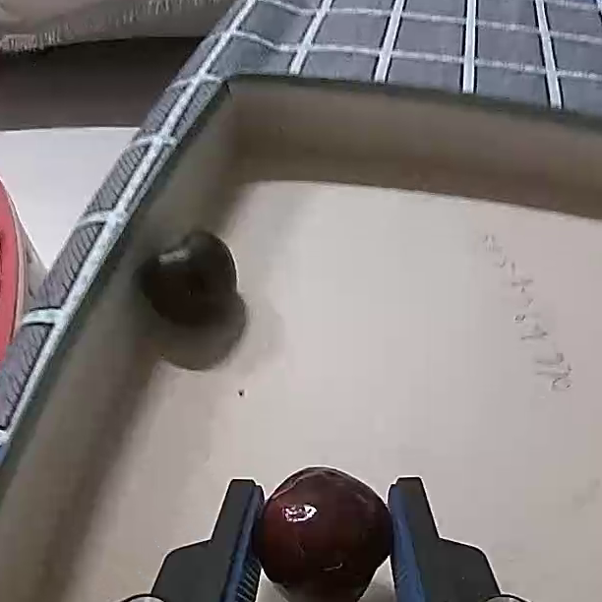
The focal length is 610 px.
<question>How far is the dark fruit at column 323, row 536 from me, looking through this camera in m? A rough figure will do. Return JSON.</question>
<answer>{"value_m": 0.10}</answer>
